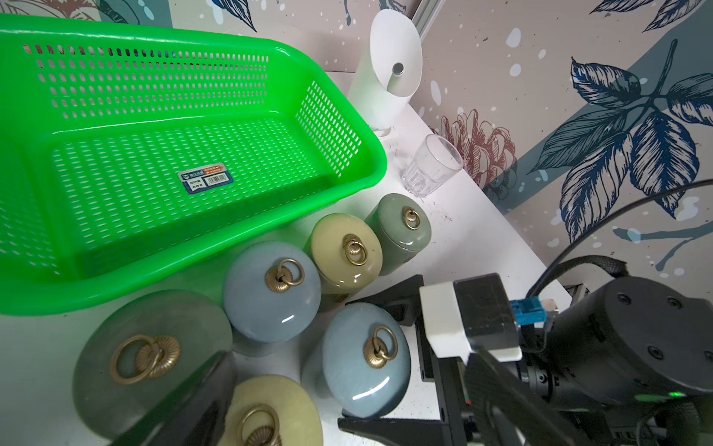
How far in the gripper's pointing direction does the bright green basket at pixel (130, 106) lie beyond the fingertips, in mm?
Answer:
265 mm
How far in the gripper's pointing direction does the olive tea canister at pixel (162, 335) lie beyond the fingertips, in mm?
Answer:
44 mm
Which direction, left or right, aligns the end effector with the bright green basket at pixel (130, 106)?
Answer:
left
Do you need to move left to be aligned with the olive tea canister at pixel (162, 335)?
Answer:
yep
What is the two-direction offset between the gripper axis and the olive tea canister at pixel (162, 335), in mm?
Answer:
116 mm to the left, 41 mm down
